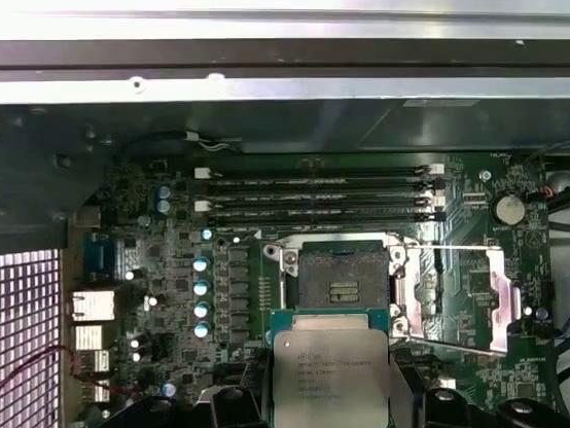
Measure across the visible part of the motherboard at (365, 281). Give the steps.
Physical span ~ 30.0 cm
Edge pixels: (85, 281), (550, 281)
Apparent span = 550 - 85 = 465 px
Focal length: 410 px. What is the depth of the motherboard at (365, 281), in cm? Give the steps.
Depth = focal length * physical span / apparent span = 410 * 30.0 / 465 = 26.5 cm
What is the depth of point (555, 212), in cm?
29.5
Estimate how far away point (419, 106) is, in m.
0.17
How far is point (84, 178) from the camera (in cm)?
20.2
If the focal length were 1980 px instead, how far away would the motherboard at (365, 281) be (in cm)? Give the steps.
Depth = focal length * physical span / apparent span = 1980 * 30.0 / 465 = 127.7 cm
